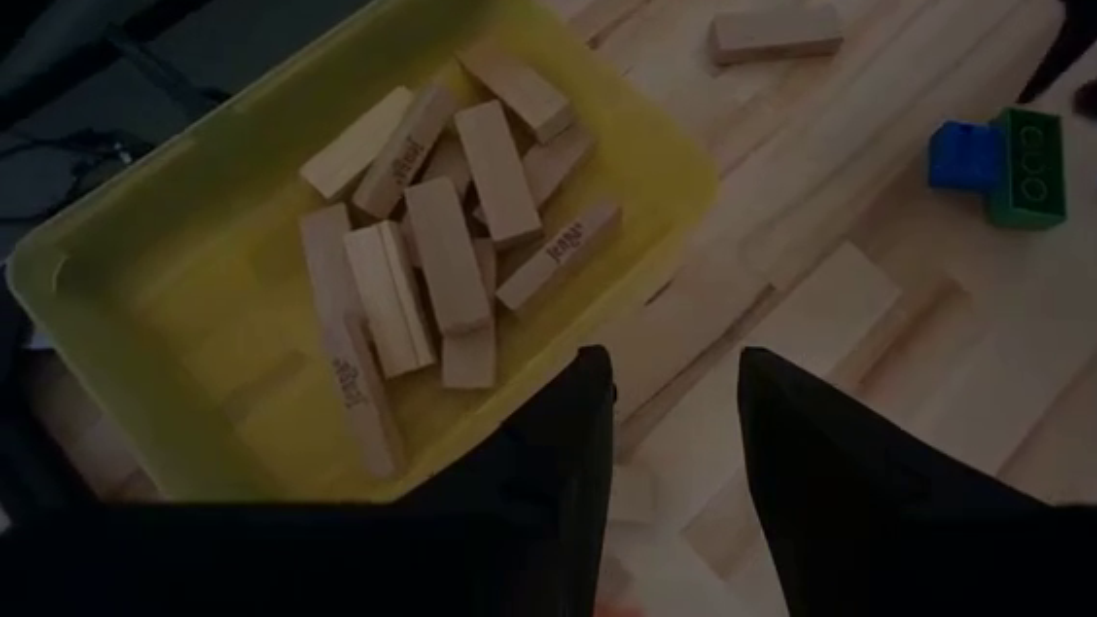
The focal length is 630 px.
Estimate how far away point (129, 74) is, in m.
1.284
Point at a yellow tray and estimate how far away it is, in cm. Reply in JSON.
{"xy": [160, 283], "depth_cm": 31.9}
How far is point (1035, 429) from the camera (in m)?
0.324
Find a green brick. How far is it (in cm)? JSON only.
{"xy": [1029, 197], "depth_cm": 33.8}
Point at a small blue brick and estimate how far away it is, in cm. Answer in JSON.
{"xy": [967, 146], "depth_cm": 34.7}
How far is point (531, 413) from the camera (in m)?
0.079
